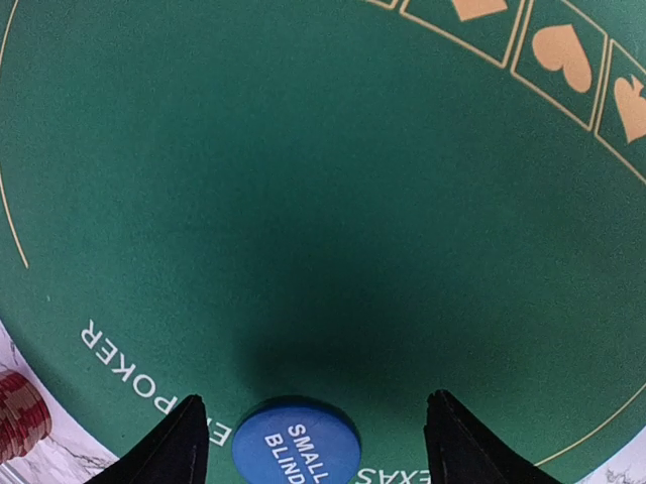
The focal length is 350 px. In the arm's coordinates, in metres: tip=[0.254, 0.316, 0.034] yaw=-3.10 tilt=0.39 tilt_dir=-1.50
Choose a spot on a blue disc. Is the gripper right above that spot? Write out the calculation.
Blue disc: at (290, 444)
Going straight down, the gripper lands at: (318, 385)
Gap right in the image ≈ -0.010 m
Gap up in the image ≈ -0.024 m
Image right, in the arm's axes = (cos(yaw), sin(yaw)) = (cos(-3.10), sin(-3.10)) = (-0.999, -0.042)
Image up, in the arm's axes = (-sin(yaw), cos(yaw)) = (0.042, -0.999)
Move = gap right × image right + gap up × image up = -0.010 × (-0.999, -0.042) + (-0.024) × (0.042, -0.999) = (0.009, 0.024) m
Target = tip + move = (0.254, 0.316) + (0.009, 0.024) = (0.263, 0.340) m
Length of the move = √(0.009² + 0.024²) = 0.026 m
Lined up (within 0.02 m)? 0.026 ≥ 0.02, so no
